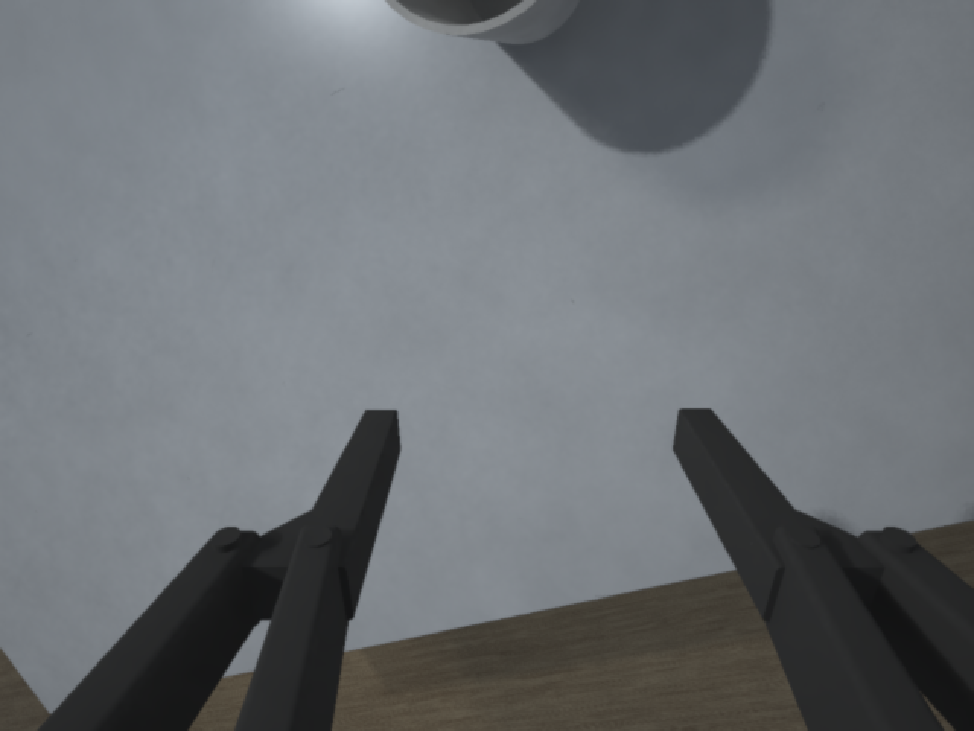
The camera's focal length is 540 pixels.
Give the sideways, vertical and forward/back distances from the fingertips to the spot at (792, 148).
Options: left 12.5cm, then down 5.7cm, then forward 15.2cm | left 12.5cm, then up 5.7cm, then forward 15.2cm | right 12.5cm, then down 5.7cm, then forward 15.2cm | right 12.5cm, then up 5.7cm, then forward 15.2cm
right 12.5cm, then up 5.7cm, then forward 15.2cm
Give the sideways, vertical and forward/back distances from the fingertips to the spot at (334, 192).
Options: right 10.6cm, then down 2.9cm, then forward 21.9cm | right 10.6cm, then up 2.9cm, then forward 21.9cm | left 10.6cm, then down 2.9cm, then forward 21.9cm | left 10.6cm, then up 2.9cm, then forward 21.9cm
left 10.6cm, then up 2.9cm, then forward 21.9cm
In the approach direction, what's the distance between the fingertips and the spot at (356, 352)?
Options: 20.7cm | 63.7cm | 36.3cm
20.7cm
How much lateral travel brings the tool tip in line with the spot at (356, 352)?
Options: left 10.0cm | right 10.0cm
left 10.0cm
